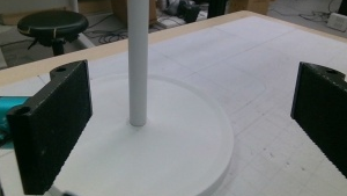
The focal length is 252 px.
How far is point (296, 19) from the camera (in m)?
3.458
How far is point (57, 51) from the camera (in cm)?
123.4
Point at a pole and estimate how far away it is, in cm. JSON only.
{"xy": [138, 21], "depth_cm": 22.1}
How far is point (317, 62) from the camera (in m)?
0.488
